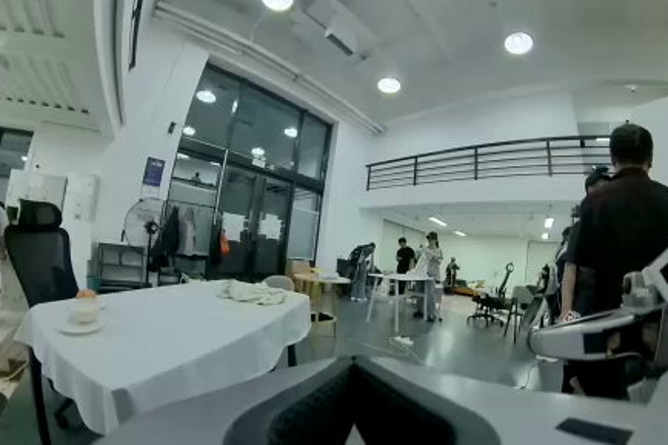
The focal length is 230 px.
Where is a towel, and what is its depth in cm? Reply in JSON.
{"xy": [245, 293], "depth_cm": 104.0}
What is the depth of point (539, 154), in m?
3.47
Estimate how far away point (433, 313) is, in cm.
362.0
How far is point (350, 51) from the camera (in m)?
3.35
